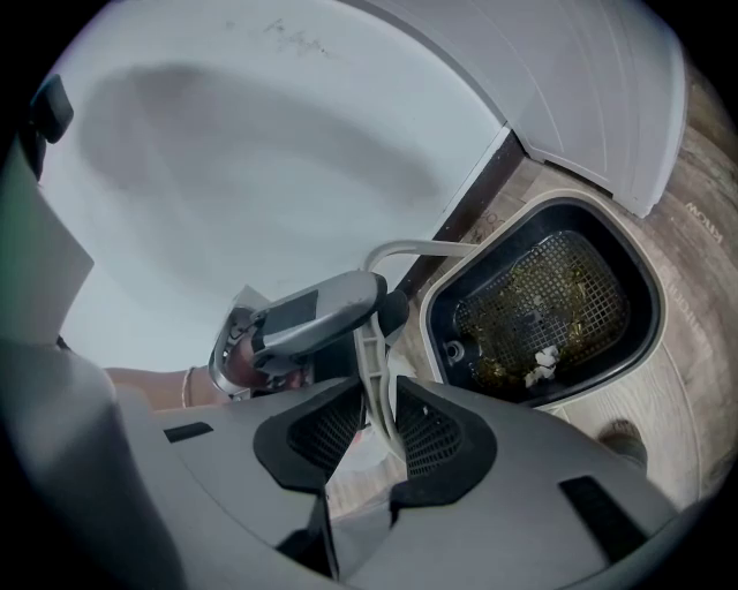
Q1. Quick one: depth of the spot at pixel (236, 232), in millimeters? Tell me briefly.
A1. From the lens, the spot at pixel (236, 232) is about 257 millimeters away.

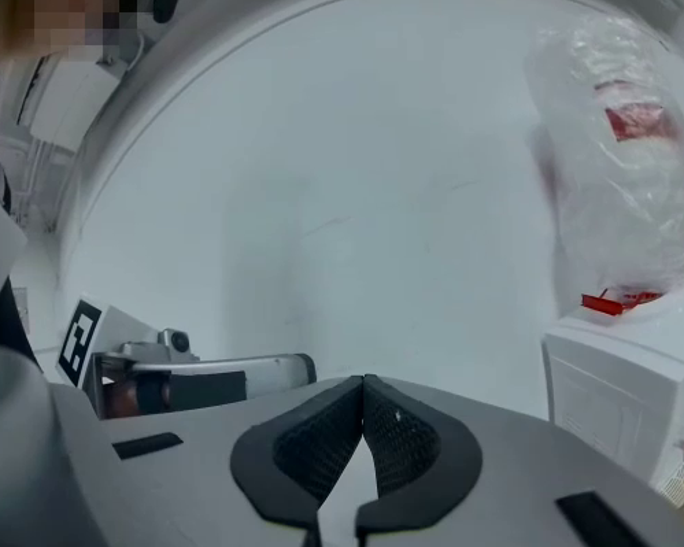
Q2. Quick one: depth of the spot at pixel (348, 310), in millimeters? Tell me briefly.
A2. From the lens, the spot at pixel (348, 310) is about 403 millimeters away.

